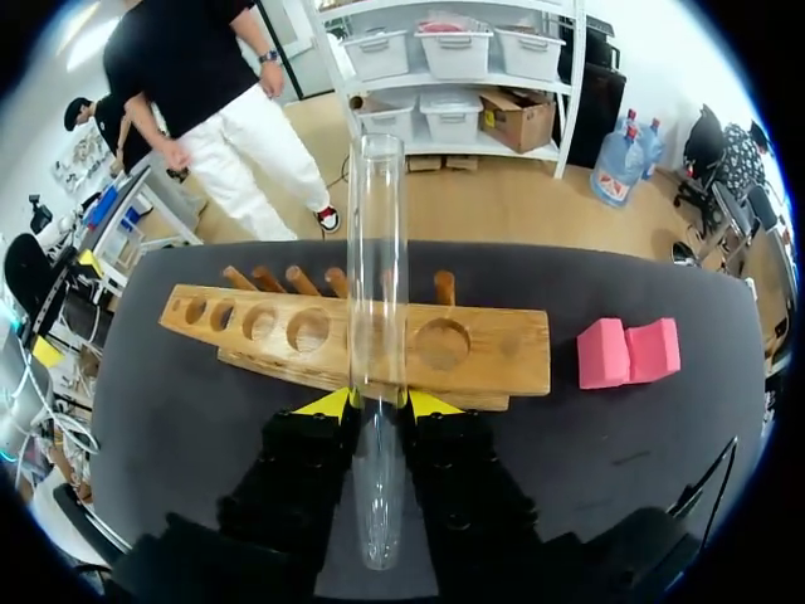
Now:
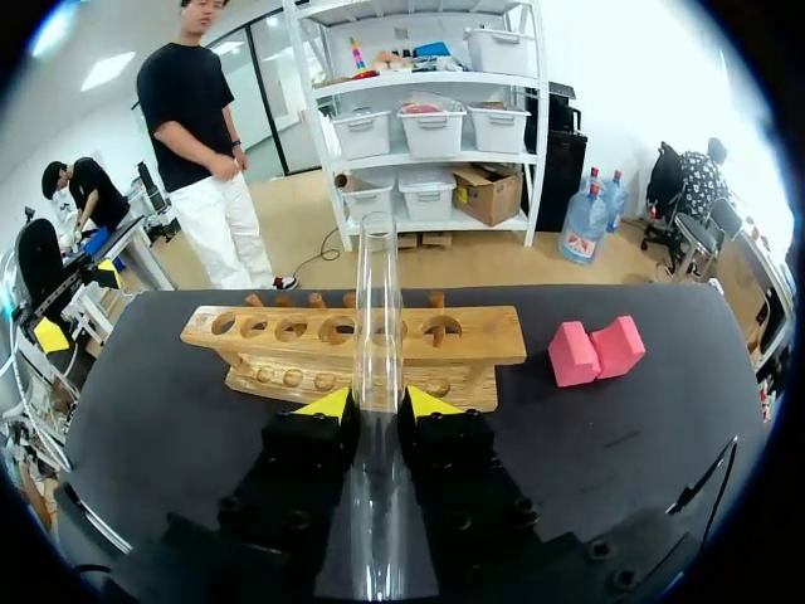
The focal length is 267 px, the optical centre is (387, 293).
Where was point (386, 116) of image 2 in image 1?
[403, 35]
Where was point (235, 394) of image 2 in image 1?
[234, 369]
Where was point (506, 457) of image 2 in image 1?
[508, 458]
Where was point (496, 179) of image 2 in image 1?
[526, 105]
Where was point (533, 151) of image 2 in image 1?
[568, 81]
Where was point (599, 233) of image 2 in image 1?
[633, 178]
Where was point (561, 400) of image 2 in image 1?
[581, 404]
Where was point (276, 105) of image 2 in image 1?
[283, 32]
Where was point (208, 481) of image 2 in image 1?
[210, 458]
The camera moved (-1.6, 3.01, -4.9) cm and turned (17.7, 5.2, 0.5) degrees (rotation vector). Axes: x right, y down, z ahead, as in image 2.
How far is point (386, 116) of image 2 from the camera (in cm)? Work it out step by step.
In image 1: (403, 35)
Lens distortion: too large to triangulate
Estimated depth ~ 106.5 cm
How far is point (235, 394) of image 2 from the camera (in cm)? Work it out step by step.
In image 1: (234, 369)
Lens distortion: too large to triangulate
Estimated depth ~ 21.6 cm
